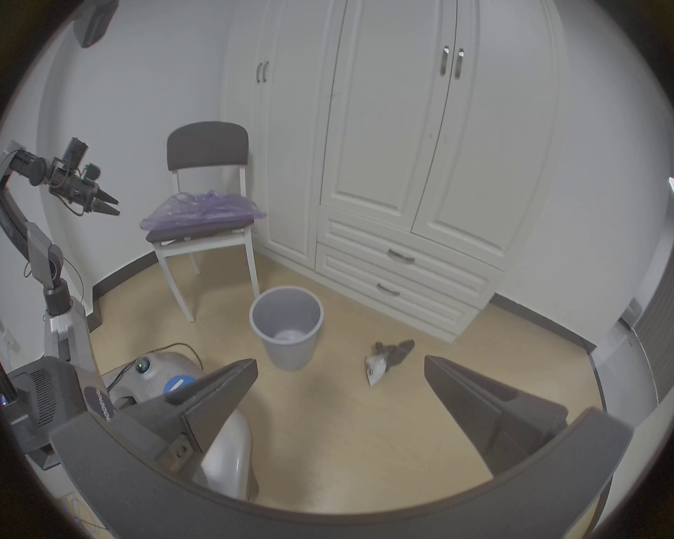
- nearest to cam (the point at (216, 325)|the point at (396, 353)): The point at (396, 353).
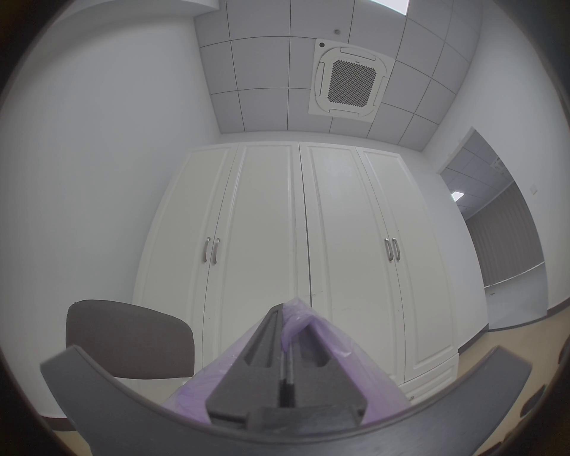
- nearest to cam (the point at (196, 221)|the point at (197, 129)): The point at (196, 221).
